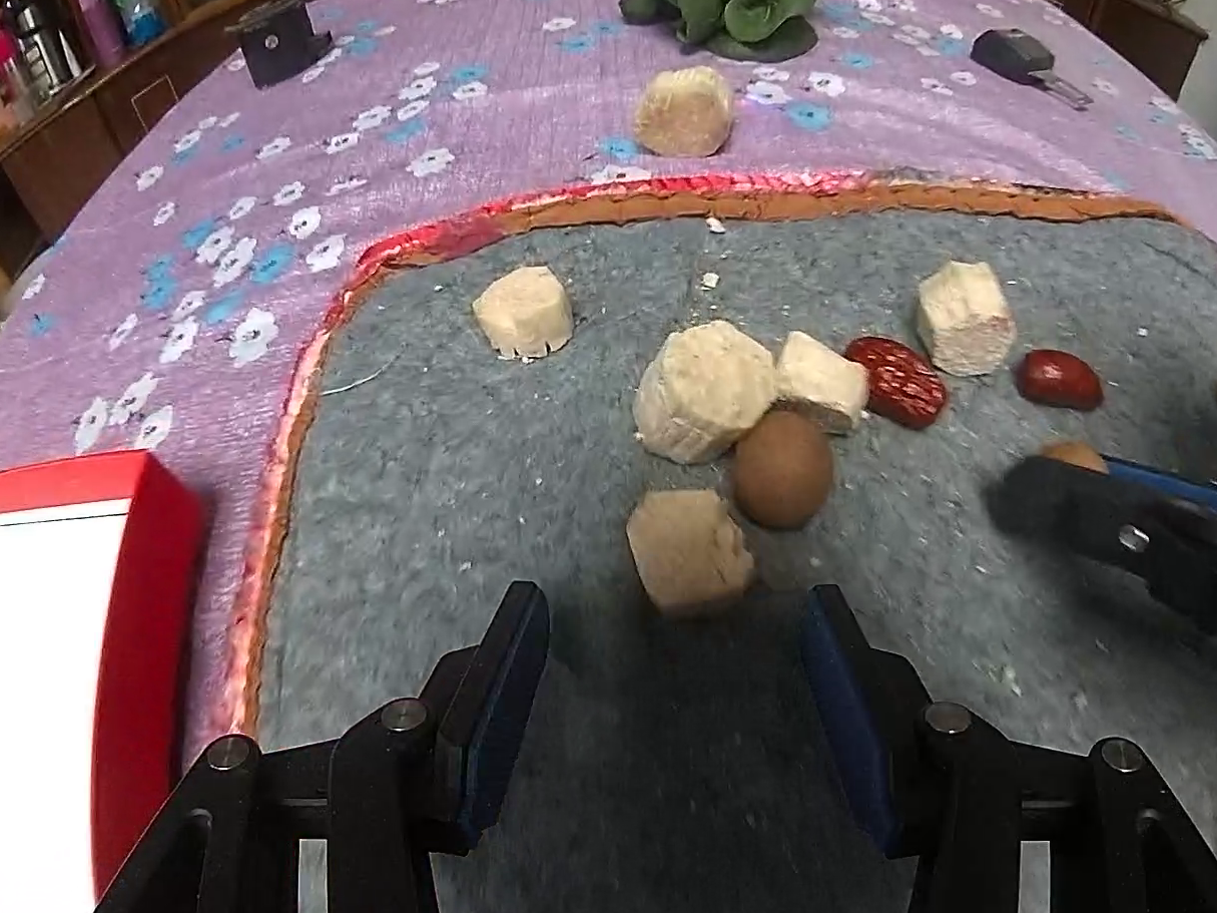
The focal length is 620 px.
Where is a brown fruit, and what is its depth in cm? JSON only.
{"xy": [782, 468], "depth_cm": 13.1}
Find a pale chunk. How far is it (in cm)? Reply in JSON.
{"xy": [687, 546], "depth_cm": 12.3}
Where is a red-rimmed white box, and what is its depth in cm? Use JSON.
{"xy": [149, 561], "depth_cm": 11.3}
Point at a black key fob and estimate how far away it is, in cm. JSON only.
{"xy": [1011, 50], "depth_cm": 29.2}
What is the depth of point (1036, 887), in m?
0.092
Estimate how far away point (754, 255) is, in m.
0.188
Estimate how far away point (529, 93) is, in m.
0.268
